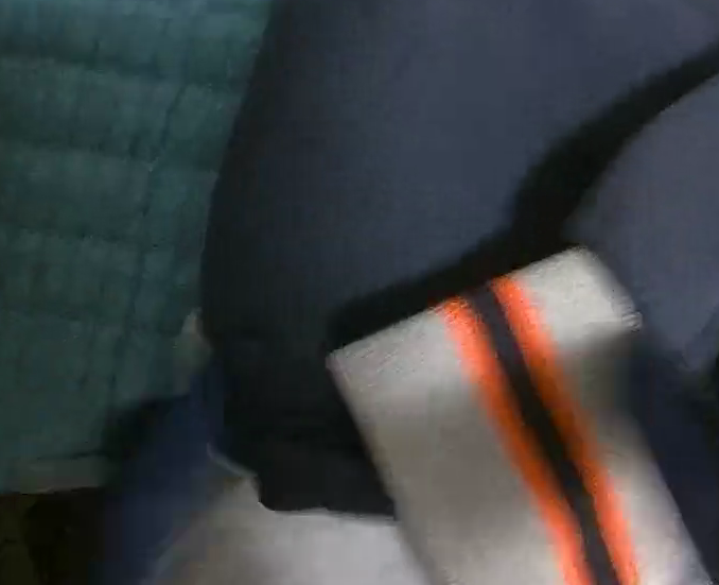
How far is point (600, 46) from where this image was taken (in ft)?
0.442

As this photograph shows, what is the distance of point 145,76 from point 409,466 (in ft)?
0.309

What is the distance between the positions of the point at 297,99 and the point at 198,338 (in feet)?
0.171

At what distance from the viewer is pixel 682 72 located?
140mm

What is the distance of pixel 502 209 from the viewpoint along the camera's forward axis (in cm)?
12.9

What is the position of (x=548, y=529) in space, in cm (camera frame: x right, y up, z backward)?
(3.6, -4.9, -12.1)

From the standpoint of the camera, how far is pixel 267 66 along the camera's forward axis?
0.129 m

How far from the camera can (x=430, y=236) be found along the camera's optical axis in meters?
0.126

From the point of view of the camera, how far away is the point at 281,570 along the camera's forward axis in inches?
5.28

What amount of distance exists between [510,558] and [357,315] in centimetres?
5.8

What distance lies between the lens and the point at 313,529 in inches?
5.30

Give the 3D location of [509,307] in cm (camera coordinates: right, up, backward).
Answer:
(2.7, -0.3, -11.8)

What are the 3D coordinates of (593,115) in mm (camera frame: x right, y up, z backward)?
(51, 38, -133)

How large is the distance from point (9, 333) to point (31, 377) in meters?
0.010

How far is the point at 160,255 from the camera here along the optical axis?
0.129 m

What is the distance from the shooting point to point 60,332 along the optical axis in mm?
126

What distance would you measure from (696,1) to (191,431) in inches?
6.16

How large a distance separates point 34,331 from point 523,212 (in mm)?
105
